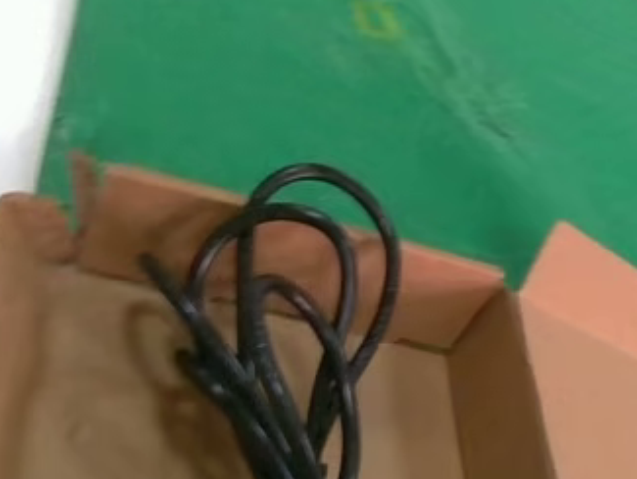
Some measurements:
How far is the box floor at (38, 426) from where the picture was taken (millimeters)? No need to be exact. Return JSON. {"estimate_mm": 269}
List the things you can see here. black cable, cardboard box, green surface
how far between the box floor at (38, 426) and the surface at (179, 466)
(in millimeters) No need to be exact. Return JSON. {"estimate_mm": 49}
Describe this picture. A looped black cable is at an open brown cardboard box that sits on a green surface.
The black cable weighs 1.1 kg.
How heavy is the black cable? 1.1 kg
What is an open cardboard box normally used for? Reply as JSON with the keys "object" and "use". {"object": "cardboard box", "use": "storing or shipping things"}
